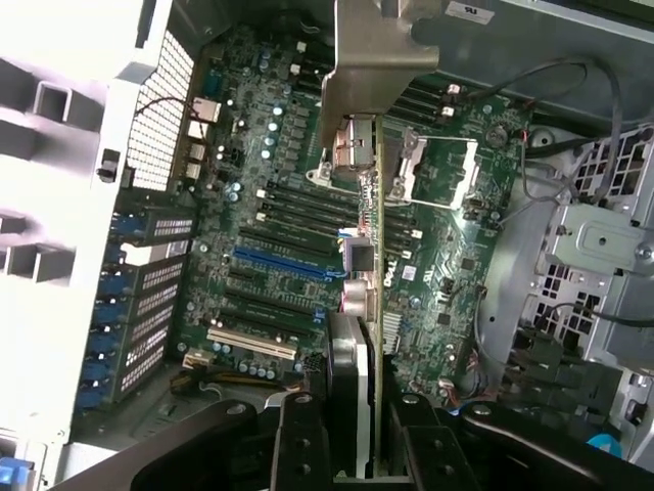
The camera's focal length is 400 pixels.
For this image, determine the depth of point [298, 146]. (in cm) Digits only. 37.5
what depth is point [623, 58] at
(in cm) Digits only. 27.2
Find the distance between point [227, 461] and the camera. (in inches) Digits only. 3.7
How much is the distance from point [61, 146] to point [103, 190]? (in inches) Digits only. 8.5
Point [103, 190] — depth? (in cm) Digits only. 23.5
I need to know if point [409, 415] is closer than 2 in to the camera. no
